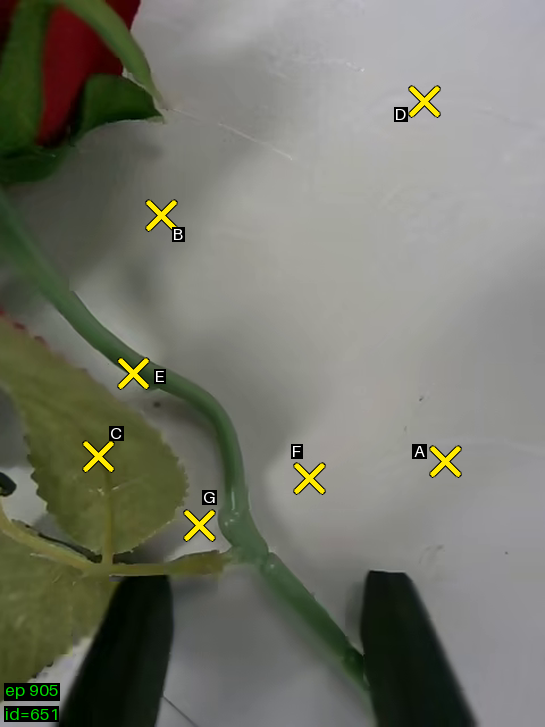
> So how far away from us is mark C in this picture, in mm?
Approx. 78 millimeters.
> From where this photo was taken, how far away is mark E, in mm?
Approx. 97 millimeters.
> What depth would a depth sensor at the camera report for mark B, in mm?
Approx. 97 millimeters.
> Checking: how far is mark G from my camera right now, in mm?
Approx. 103 millimeters.
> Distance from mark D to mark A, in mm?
Approx. 81 millimeters.
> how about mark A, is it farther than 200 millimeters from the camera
Nope.
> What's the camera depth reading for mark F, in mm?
Approx. 103 millimeters.
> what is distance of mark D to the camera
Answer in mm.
Approx. 97 millimeters.
